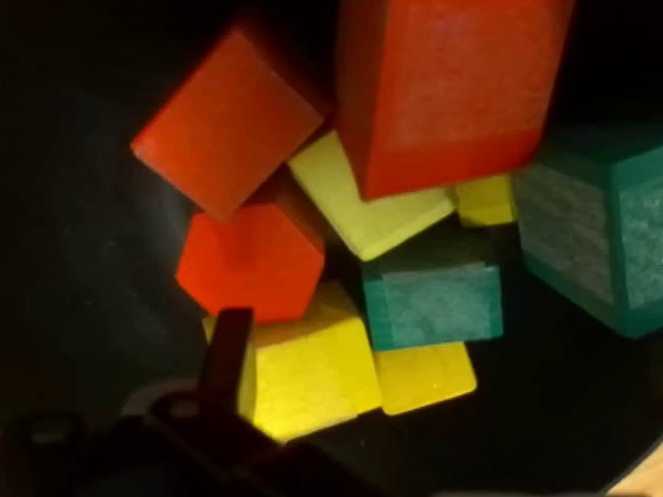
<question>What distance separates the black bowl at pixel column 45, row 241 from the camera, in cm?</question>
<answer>The estimated depth of the black bowl at pixel column 45, row 241 from the camera is 18.0 cm.</answer>
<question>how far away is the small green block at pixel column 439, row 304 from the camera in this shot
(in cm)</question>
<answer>The small green block at pixel column 439, row 304 has a depth from the camera of 18.7 cm.</answer>
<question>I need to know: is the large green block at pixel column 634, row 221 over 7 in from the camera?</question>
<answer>no</answer>
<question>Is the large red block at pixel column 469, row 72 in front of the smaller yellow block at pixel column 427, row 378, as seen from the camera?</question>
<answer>yes</answer>
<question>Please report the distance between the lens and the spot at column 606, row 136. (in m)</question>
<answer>The distance from the camera to the spot at column 606, row 136 is 0.150 m.</answer>
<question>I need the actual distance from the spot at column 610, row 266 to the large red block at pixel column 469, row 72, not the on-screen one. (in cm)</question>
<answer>Measured point to point, the spot at column 610, row 266 and the large red block at pixel column 469, row 72 are 4.7 cm apart.</answer>
